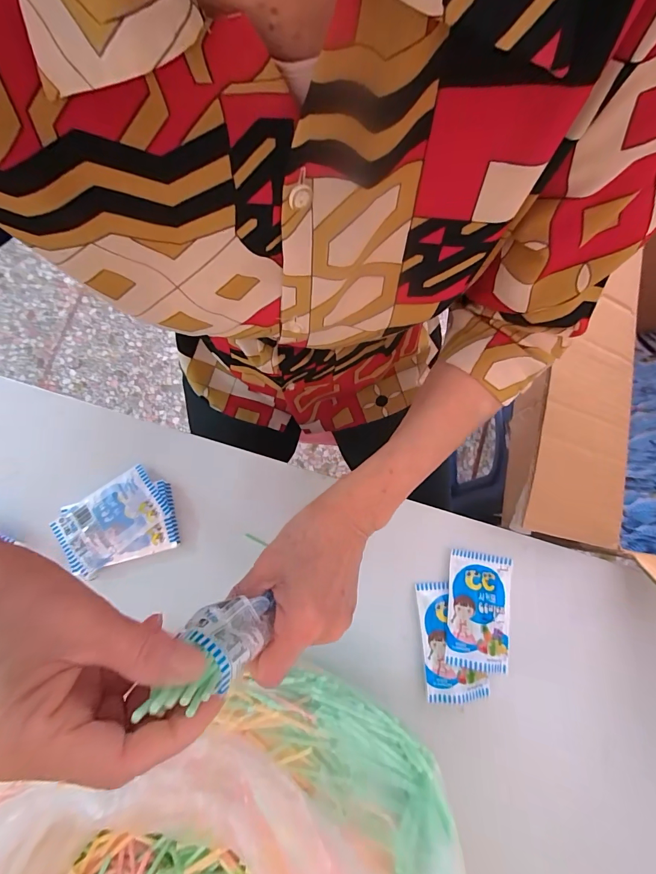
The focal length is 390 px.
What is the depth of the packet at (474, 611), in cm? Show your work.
Edge pixels: (481, 552), (475, 670)
Actual size ≈ 11.4 cm
Apparent size = sqrt((481 - 475)^2 + (670 - 552)^2) = 118 px
Distance from the camera = focal length * actual size / apparent size = 390 * 11.4 / 118 = 37.7 cm
